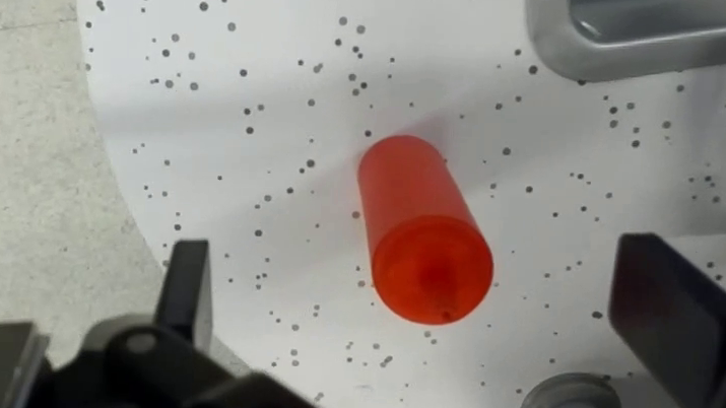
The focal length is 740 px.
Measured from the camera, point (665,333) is 15 cm away.
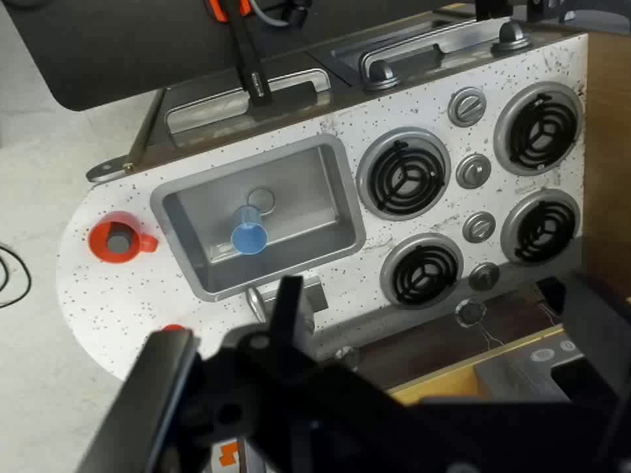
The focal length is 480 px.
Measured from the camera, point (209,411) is 11 cm away.
